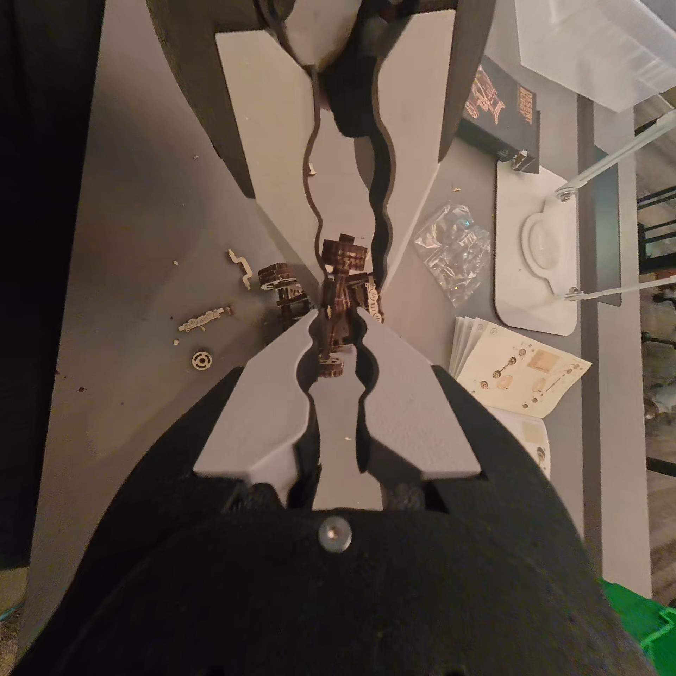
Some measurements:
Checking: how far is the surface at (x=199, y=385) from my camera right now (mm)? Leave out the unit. 205
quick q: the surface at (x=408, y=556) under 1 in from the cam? No
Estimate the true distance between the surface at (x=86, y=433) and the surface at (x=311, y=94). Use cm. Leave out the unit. 22.0
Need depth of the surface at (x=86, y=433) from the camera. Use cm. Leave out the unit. 17.7
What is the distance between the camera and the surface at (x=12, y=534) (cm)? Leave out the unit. 17.6
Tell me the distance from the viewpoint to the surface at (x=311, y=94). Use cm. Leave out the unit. 8.7
